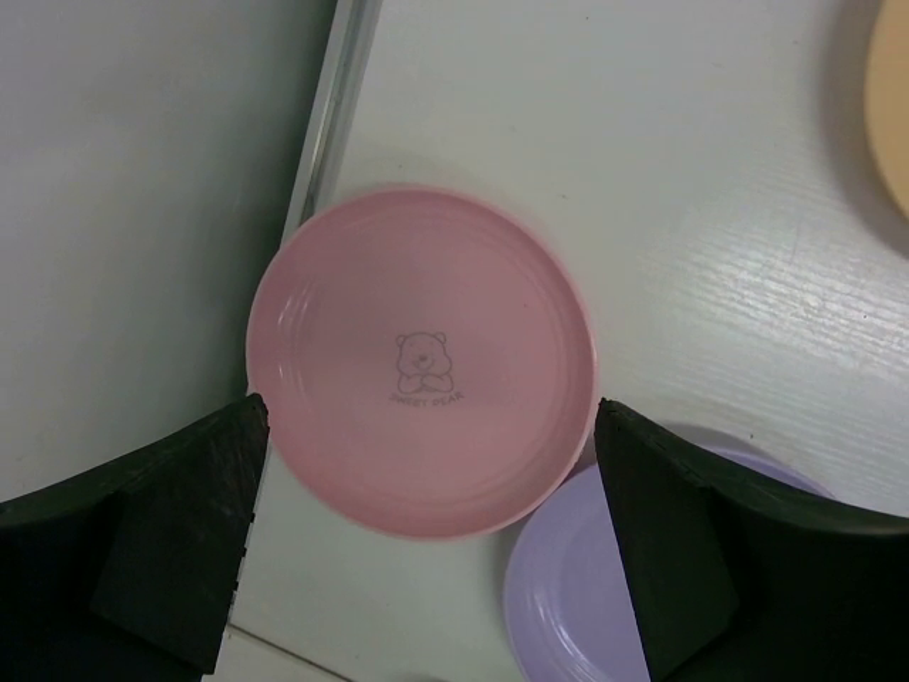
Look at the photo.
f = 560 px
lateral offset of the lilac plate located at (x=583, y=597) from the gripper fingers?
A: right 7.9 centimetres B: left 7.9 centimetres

A

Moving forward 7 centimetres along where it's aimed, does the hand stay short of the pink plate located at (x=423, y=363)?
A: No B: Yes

B

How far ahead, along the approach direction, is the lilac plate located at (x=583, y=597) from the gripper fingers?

1.2 centimetres.

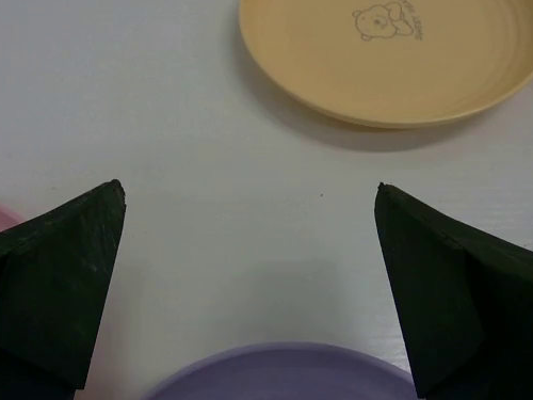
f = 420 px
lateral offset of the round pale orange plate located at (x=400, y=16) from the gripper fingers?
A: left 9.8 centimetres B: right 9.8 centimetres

B

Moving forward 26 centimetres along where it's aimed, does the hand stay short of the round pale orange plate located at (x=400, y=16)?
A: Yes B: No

B

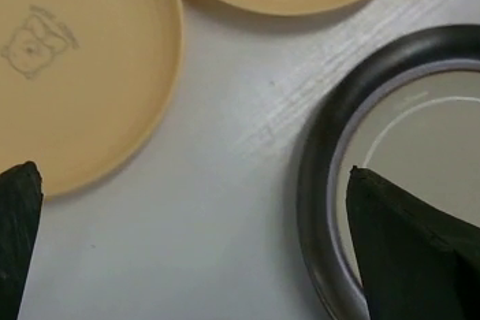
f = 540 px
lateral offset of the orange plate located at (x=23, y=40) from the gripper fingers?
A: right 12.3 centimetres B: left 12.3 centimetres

B

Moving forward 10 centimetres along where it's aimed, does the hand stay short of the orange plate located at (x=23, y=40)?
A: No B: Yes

B

